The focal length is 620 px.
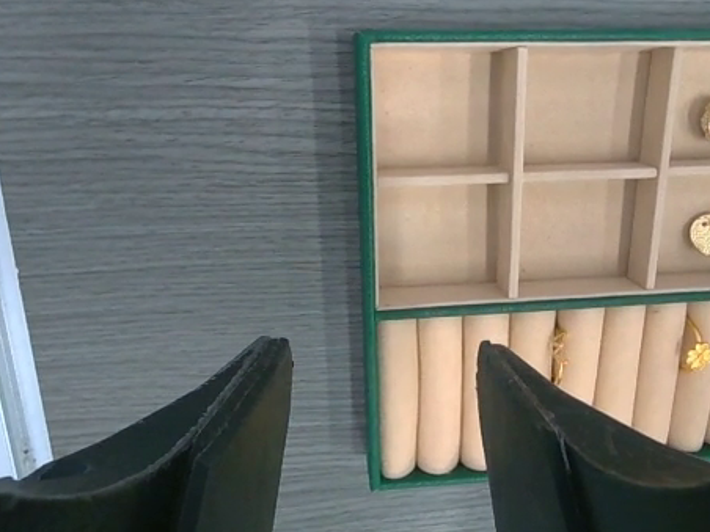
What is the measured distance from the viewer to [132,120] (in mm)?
204

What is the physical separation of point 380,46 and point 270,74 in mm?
38

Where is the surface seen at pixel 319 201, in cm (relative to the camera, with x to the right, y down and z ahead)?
(-1.2, -2.2, 21.4)

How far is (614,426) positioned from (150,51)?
0.176 meters

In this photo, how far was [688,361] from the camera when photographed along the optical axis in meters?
0.211

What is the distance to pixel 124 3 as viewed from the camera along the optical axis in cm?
19.5

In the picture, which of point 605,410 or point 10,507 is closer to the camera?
point 10,507

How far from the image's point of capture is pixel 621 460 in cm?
7.3

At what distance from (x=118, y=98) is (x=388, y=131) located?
8.7 centimetres

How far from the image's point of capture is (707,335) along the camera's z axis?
0.212 m

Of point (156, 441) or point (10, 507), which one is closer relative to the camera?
point (10, 507)

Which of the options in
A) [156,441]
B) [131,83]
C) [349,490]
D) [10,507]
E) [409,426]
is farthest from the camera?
[349,490]

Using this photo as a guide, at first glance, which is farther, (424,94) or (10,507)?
(424,94)

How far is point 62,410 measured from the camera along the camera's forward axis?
0.760ft

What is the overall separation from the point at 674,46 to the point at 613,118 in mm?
29

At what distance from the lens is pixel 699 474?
63 millimetres

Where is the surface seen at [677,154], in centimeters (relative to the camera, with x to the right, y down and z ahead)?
(11.6, -4.0, 21.3)

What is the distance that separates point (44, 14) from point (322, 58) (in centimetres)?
8.5

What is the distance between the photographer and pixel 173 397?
231 mm

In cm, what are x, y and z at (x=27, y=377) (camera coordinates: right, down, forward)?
(-11.8, 4.0, 22.9)

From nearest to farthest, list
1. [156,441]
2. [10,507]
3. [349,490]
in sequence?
[10,507] → [156,441] → [349,490]

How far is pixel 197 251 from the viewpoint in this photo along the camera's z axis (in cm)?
21.7

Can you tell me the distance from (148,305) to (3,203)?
0.185 feet
